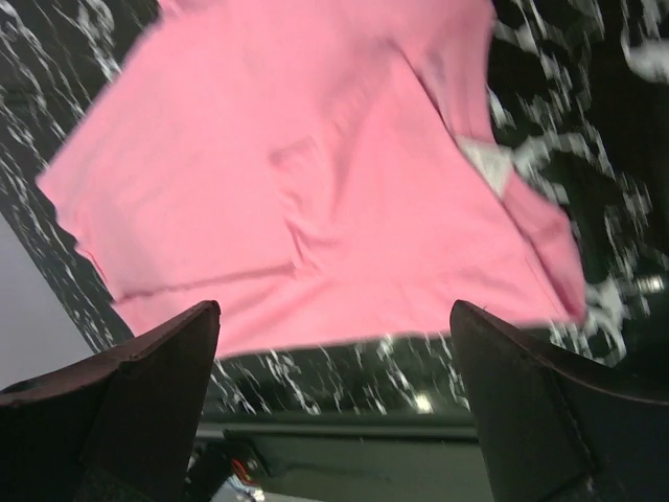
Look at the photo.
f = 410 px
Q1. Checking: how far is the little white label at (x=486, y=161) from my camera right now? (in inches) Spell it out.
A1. Eleven inches.

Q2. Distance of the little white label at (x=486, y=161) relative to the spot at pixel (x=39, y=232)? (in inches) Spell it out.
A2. Twenty-nine inches.

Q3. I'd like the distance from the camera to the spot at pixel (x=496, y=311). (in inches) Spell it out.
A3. Thirteen inches.

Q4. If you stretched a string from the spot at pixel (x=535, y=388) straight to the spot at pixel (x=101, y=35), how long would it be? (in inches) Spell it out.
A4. Twenty inches.

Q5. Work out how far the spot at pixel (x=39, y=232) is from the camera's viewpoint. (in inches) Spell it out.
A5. Twenty-seven inches.

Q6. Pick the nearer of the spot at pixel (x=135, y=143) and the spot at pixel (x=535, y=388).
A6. The spot at pixel (x=535, y=388).

